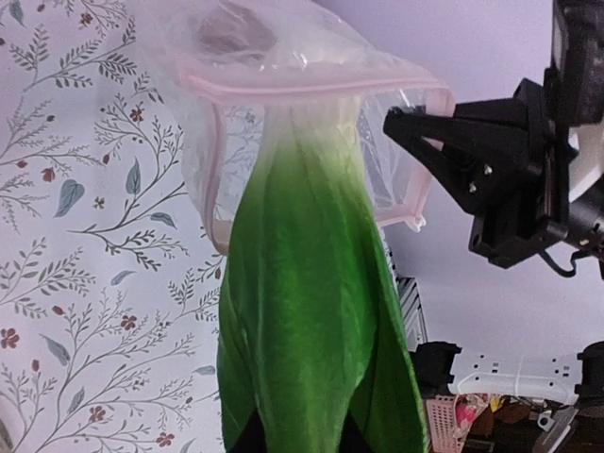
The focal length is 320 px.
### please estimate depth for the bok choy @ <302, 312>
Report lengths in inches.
2.8 inches

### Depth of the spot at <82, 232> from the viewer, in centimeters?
21.6 centimeters

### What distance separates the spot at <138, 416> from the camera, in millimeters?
227 millimeters

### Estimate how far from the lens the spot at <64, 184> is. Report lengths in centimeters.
20.7 centimeters

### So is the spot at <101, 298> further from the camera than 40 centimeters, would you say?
no

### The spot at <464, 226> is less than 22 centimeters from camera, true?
no

